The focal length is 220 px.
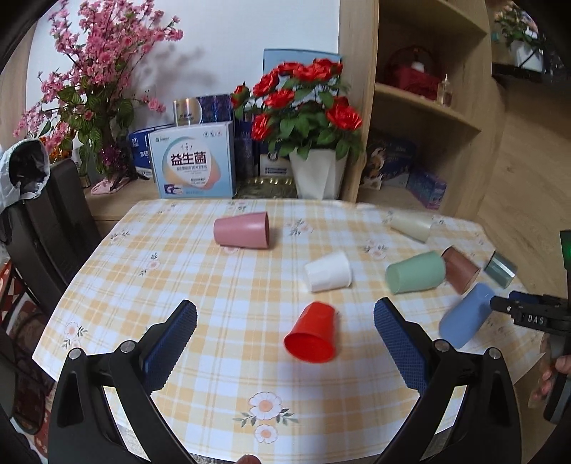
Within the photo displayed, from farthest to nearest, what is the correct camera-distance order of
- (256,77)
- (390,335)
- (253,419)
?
1. (256,77)
2. (253,419)
3. (390,335)

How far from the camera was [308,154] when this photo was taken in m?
0.511

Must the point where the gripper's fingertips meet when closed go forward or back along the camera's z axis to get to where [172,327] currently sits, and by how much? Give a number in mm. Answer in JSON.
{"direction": "back", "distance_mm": 50}

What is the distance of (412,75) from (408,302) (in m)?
0.723

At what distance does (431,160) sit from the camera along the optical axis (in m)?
0.720

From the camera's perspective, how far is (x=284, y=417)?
0.194 metres

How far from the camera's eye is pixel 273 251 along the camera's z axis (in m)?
0.437

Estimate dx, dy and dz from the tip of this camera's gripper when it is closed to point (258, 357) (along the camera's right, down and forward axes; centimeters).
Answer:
(-3.3, 12.6, 12.9)

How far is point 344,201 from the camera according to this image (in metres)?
0.616

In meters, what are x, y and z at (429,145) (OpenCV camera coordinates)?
(0.612, -0.383, 0.717)

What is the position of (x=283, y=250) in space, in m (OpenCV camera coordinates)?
(-0.001, 0.026, 0.443)

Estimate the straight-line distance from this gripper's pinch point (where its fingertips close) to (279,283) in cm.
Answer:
24.4

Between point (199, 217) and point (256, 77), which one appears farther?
point (256, 77)

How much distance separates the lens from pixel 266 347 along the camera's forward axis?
0.897ft

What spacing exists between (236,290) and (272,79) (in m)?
0.451

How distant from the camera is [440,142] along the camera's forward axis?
64.1 cm

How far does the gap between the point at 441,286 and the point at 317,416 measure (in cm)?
35.1

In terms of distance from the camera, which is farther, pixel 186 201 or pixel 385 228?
pixel 186 201

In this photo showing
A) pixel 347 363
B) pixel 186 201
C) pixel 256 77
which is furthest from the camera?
pixel 256 77

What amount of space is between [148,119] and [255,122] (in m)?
0.654

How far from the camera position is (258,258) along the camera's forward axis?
420mm

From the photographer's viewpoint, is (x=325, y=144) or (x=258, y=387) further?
(x=325, y=144)

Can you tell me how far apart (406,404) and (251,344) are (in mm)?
235

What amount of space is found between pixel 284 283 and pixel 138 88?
40.56 inches

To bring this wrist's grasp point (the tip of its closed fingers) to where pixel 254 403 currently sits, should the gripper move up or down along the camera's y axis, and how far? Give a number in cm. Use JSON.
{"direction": "down", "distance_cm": 16.5}

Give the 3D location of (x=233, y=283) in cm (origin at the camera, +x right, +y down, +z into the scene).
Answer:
(-8.6, 8.0, 36.4)

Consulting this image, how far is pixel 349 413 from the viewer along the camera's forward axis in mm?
195
